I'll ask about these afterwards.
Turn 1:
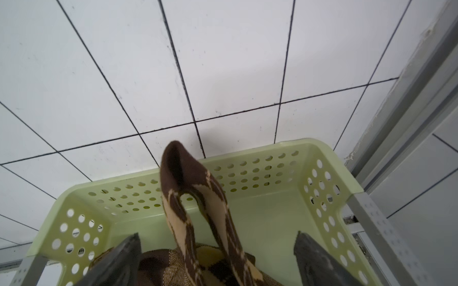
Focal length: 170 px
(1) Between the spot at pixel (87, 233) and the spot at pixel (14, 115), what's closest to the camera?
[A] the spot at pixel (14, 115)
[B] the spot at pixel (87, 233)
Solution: A
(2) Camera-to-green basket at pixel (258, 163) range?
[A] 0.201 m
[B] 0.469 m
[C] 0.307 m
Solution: A
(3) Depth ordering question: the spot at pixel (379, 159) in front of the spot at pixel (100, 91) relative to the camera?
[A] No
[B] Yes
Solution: A
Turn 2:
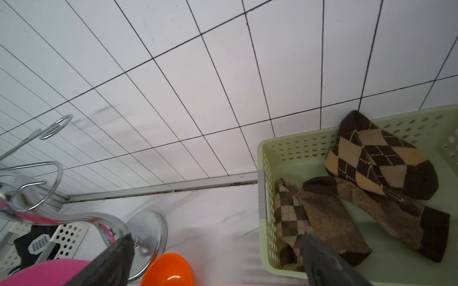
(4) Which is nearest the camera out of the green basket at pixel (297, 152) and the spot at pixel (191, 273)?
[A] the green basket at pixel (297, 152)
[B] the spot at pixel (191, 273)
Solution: B
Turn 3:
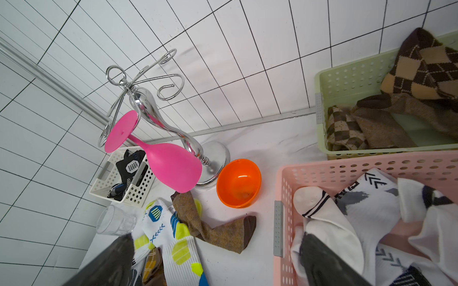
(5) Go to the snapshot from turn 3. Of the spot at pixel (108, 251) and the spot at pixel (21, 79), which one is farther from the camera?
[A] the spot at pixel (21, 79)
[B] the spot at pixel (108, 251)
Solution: A
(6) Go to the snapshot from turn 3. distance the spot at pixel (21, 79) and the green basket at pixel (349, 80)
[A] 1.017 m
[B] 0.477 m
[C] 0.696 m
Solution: A
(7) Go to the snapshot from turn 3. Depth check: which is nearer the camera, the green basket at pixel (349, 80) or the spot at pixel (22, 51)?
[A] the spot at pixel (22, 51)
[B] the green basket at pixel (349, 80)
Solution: B
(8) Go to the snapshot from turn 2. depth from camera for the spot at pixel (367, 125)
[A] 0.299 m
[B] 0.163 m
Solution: A
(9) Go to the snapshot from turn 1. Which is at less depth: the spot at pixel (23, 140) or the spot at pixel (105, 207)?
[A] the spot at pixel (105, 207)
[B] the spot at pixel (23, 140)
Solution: B
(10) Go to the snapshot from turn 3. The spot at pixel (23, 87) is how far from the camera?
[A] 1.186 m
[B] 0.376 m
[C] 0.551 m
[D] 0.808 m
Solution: C
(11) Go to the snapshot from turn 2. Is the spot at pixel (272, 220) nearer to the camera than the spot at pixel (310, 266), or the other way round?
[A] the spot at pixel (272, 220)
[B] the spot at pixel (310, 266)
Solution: B
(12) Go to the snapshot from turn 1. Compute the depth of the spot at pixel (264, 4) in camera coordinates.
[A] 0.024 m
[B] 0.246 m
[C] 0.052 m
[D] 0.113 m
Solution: D
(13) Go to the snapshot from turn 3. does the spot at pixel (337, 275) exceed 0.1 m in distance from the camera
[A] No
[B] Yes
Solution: A
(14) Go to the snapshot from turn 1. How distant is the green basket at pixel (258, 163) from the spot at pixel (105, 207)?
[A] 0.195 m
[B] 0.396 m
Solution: A
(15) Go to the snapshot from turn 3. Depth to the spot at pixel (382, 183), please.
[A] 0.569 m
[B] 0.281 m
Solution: B
